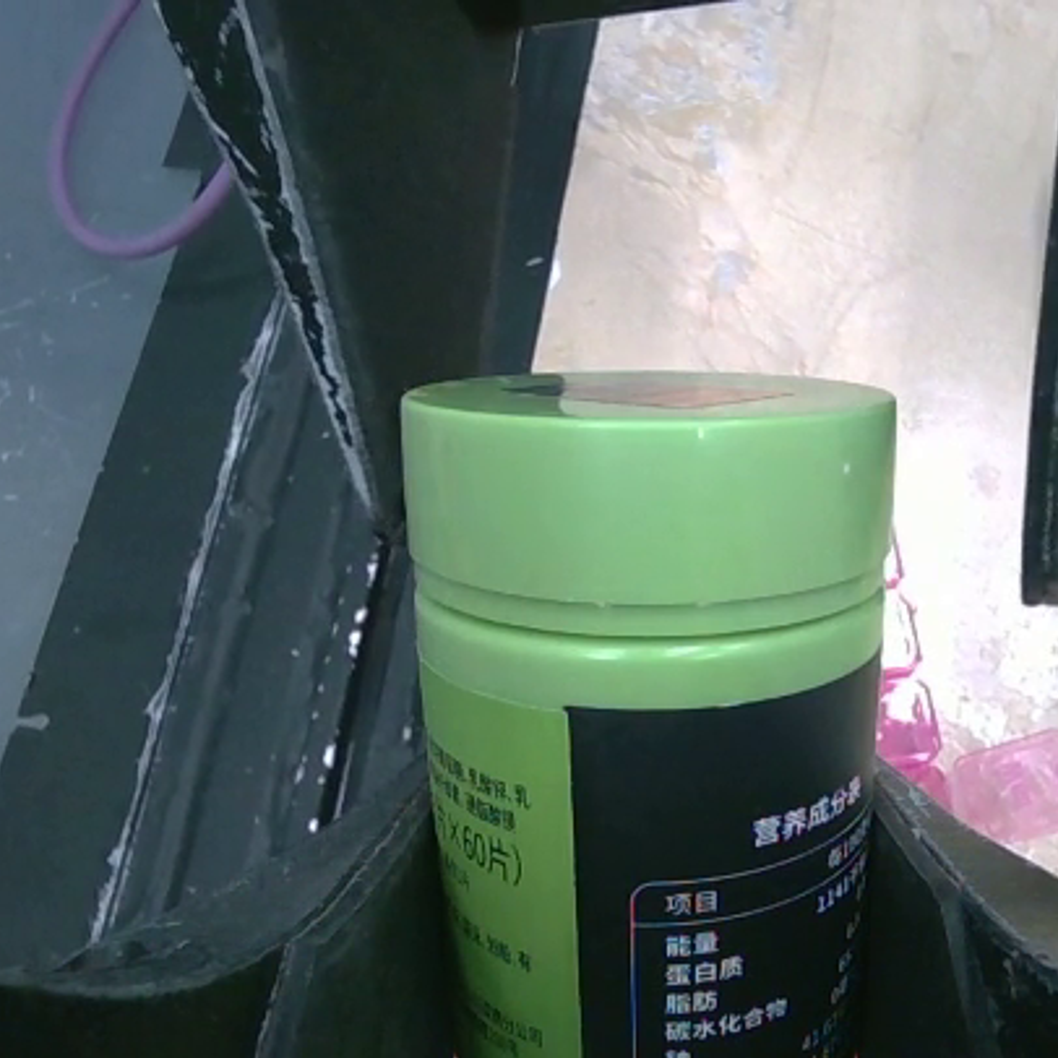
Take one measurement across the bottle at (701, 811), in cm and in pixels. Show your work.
Actual size ~ 4.5 cm
Edge pixels: (433, 811), (869, 811)
Apparent size = 869 - 433 = 436 px
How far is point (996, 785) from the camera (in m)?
0.296
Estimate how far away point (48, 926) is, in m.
0.322
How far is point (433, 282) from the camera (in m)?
0.128
